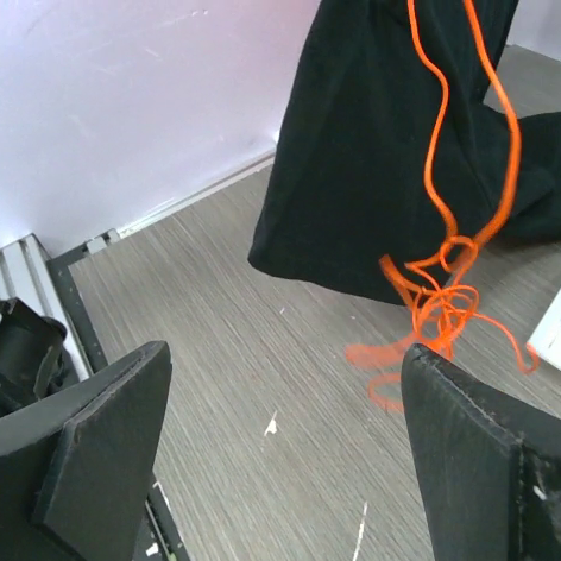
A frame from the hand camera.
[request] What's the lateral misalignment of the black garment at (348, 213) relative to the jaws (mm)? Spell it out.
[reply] Right by thirty-nine millimetres
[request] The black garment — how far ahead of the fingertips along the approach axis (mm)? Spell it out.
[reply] One hundred sixty millimetres
